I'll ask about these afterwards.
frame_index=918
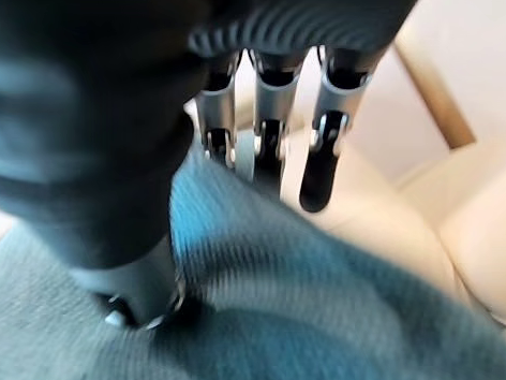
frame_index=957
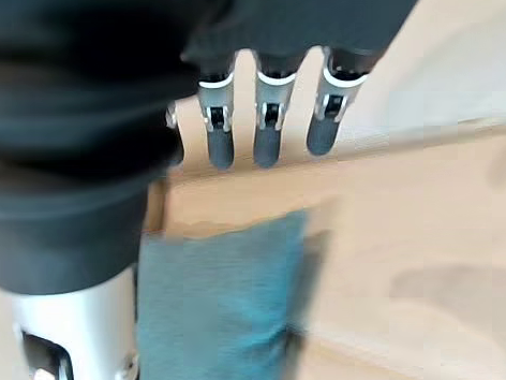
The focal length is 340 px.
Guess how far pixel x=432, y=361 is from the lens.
26.6 centimetres
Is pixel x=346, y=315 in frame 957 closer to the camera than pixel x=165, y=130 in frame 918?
no
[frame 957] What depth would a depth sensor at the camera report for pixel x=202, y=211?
45.4 centimetres
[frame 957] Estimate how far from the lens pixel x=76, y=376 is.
6.8 centimetres
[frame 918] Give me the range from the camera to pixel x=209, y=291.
12.2 centimetres
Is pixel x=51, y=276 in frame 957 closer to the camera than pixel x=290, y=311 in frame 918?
yes
